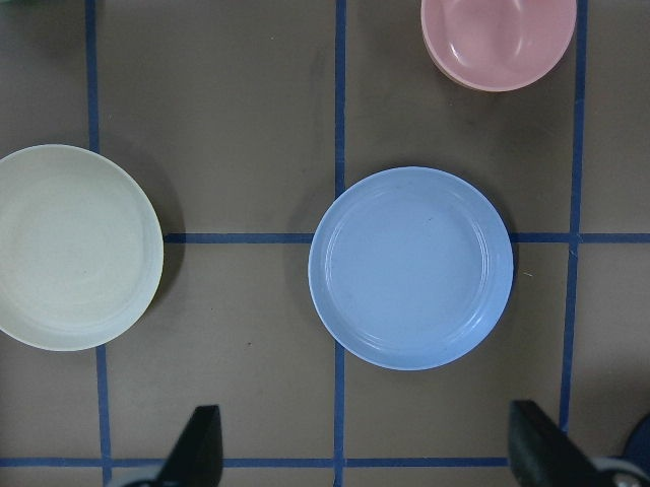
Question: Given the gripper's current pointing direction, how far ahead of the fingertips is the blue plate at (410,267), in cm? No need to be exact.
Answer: 33cm

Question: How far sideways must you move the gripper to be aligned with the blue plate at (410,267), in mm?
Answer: 73mm to the right

